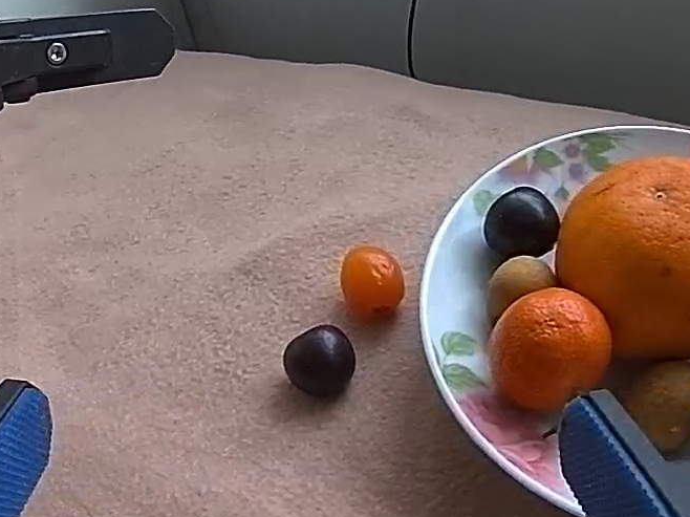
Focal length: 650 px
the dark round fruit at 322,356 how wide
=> ~2.5 centimetres
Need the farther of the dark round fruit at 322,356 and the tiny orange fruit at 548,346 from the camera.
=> the dark round fruit
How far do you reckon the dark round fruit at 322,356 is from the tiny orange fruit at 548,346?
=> ~8.2 centimetres
